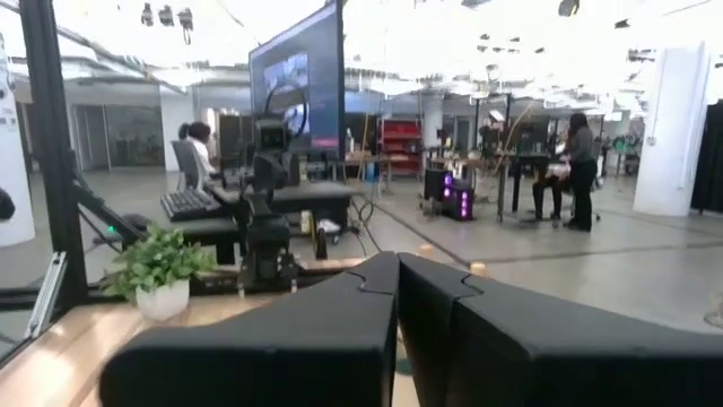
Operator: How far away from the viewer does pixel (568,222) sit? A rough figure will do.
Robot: about 504 cm
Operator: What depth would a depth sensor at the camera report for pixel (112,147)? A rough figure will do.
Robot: about 458 cm
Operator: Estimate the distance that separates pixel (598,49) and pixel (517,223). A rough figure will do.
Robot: about 265 cm
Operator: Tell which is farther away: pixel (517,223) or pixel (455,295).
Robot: pixel (517,223)
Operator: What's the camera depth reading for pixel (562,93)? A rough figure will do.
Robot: about 531 cm
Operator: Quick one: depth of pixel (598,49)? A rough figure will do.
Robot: about 504 cm
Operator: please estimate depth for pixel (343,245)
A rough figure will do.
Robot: about 392 cm
